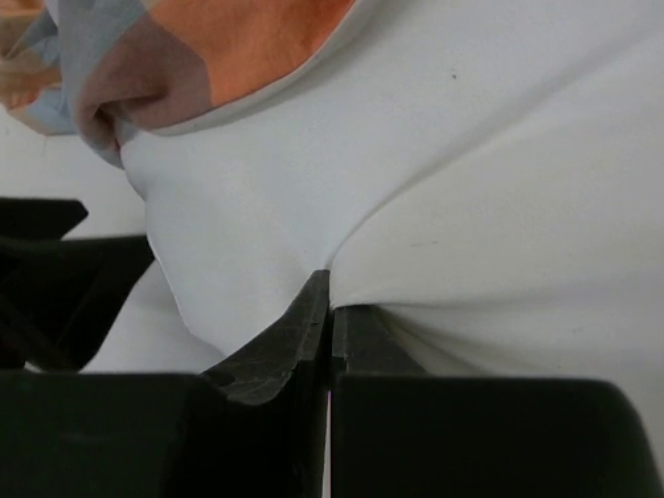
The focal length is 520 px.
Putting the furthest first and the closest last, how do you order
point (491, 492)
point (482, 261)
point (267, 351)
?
1. point (482, 261)
2. point (267, 351)
3. point (491, 492)

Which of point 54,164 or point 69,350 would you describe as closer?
point 69,350

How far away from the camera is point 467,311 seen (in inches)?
5.63

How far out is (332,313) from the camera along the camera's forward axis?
110mm

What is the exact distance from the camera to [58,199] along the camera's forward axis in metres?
0.321

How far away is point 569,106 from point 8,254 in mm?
218

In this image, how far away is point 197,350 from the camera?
1.233ft

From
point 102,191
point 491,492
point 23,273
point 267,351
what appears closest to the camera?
point 491,492

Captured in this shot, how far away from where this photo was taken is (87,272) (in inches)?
10.11

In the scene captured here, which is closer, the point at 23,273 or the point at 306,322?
the point at 306,322

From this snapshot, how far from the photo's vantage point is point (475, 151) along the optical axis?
15.1 centimetres

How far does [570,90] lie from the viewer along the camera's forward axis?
141 mm

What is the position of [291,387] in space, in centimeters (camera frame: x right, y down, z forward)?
(-0.6, 1.9, 7.3)

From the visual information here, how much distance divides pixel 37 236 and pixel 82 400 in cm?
31.5

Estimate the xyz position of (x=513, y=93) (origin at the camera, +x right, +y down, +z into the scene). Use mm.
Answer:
(52, -45, 144)

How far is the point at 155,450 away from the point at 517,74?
14.3cm

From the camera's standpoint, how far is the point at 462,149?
0.151 metres

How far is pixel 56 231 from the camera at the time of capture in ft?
1.040

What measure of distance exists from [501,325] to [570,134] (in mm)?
57

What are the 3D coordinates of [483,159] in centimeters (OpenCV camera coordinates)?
(4.5, -2.6, 15.0)

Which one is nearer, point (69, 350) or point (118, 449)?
point (118, 449)

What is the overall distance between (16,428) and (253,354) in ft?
0.185
